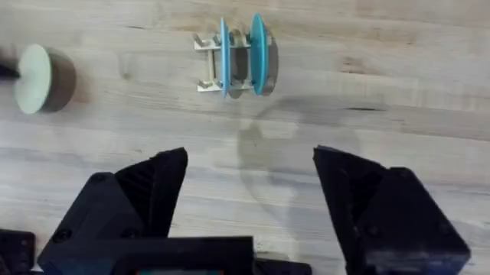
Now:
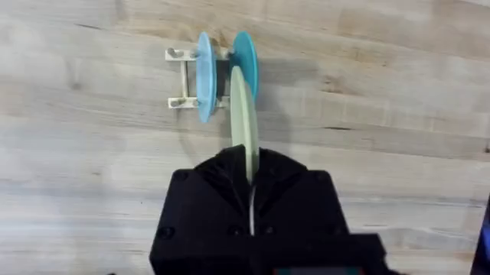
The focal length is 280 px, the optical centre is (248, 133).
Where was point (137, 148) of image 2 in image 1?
[172, 129]
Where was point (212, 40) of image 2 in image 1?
[235, 30]
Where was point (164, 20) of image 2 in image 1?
[194, 17]
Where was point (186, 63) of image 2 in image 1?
[213, 52]
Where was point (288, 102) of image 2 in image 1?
[308, 84]
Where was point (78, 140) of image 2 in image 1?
[125, 122]
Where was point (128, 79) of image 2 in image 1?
[165, 68]
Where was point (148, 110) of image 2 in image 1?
[181, 95]
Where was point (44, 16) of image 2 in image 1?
[103, 22]
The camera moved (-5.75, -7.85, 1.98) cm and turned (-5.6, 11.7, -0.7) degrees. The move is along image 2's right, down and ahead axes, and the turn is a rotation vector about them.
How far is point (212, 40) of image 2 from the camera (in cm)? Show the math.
Same point in image 1: (235, 30)
Lens distortion: small
With the camera's turn undone = (235, 30) rotated by (5.6, -11.7, 0.7) degrees = (176, -7)
Parallax in y = -7 − 40 = -47 px
Pixels from centre = -7 − 133 = -140 px
Depth = (focal length × move down − pixels from centre × move ahead) / parallax = (280 × (-7.85) − (-140) × 1.98) / (-47) = (-2198 − (-277.2)) / (-47) = -1920.8 / (-47) = 40.9 cm
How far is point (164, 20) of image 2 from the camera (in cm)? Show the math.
Same point in image 1: (194, 17)
Lens distortion: small
With the camera's turn undone = (194, 17) rotated by (5.6, -11.7, 0.7) degrees = (129, -27)
Parallax in y = -27 − 20 = -47 px
Pixels from centre = -27 − 133 = -160 px
Depth = (focal length × move down − pixels from centre × move ahead) / parallax = (280 × (-7.85) − (-160) × 1.98) / (-47) = (-2198 − (-316.8)) / (-47) = -1881.2 / (-47) = 40.0 cm
